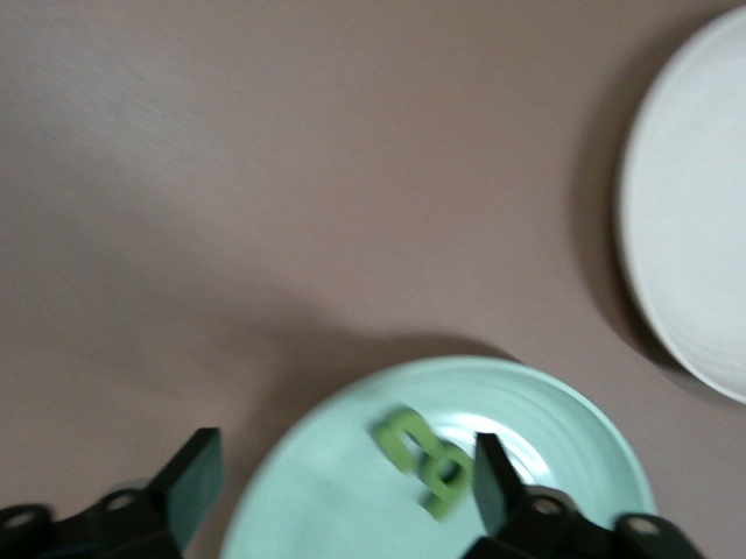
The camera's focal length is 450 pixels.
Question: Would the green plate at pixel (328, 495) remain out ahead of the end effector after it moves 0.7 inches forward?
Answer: Yes

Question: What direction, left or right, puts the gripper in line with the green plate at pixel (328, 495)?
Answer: Left

